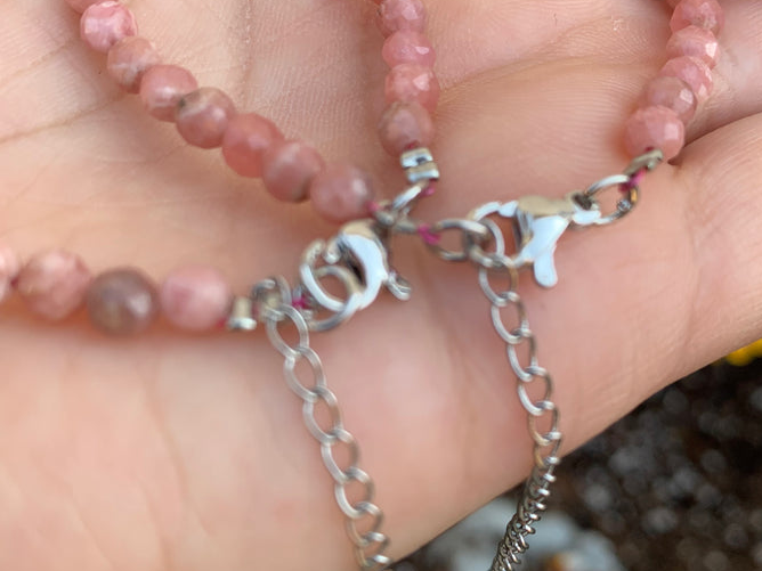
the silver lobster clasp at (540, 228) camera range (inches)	5.3
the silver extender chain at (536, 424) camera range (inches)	5.6
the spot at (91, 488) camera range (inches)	5.3
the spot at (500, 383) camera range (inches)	5.5
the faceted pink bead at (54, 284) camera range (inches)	5.4
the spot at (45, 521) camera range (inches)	5.3
